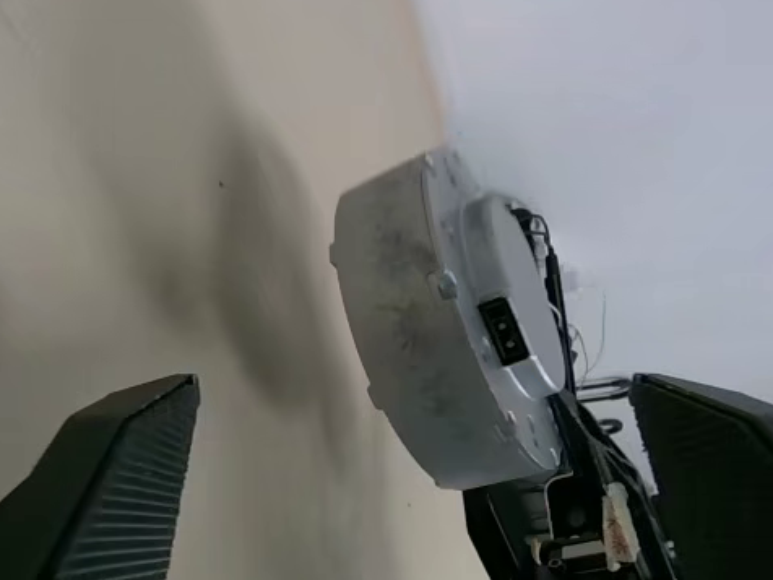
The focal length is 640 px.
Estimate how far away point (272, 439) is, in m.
0.186
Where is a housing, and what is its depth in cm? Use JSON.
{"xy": [427, 324], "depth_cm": 13.1}
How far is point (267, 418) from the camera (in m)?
0.186
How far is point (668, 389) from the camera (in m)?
0.094
